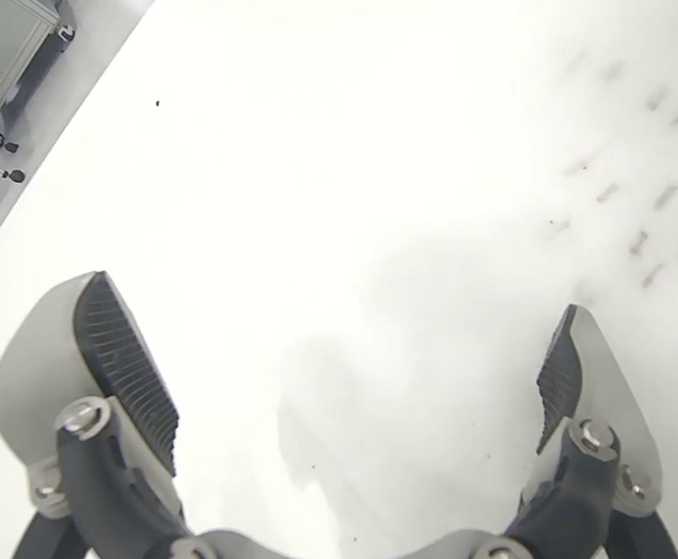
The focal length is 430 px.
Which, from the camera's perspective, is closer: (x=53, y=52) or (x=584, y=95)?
(x=584, y=95)

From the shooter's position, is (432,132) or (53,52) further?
(53,52)

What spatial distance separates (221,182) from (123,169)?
97 mm

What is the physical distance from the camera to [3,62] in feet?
7.871

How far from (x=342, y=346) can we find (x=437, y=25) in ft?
0.453

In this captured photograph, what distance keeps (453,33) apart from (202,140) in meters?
0.143

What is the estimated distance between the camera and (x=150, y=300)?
0.231 metres

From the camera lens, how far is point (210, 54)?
26.3 centimetres

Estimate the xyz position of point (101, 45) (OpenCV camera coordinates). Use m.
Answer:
(-1.223, -1.203, 2.227)

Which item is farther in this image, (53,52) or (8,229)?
(53,52)

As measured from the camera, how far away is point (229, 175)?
0.734ft

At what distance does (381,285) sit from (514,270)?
48 mm

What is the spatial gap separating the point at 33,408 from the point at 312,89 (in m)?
0.178

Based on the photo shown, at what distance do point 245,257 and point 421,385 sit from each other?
0.336 feet

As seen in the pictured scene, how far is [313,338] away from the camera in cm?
17.2

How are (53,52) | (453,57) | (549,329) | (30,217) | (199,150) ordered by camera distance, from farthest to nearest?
(53,52), (30,217), (199,150), (453,57), (549,329)

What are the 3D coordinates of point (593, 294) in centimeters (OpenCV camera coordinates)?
(7.5, 0.4, 12.3)

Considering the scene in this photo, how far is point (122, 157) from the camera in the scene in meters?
0.286

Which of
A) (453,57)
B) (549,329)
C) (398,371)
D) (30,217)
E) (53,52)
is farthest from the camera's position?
(53,52)

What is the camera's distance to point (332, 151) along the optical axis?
0.191m

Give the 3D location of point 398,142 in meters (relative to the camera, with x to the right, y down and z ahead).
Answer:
(0.024, -0.055, 0.174)

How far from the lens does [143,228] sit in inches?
9.89

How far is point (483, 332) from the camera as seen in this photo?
13.8cm
